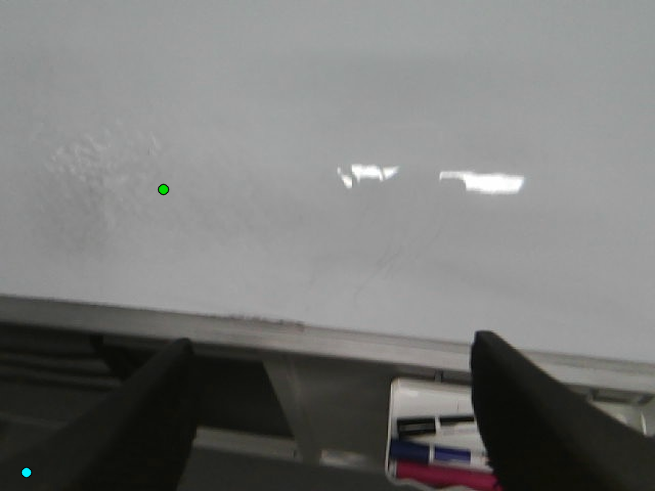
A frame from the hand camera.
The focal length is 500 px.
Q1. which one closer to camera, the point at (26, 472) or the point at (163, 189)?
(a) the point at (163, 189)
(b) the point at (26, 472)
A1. b

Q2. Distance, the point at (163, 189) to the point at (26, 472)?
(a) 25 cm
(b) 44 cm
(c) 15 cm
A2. a

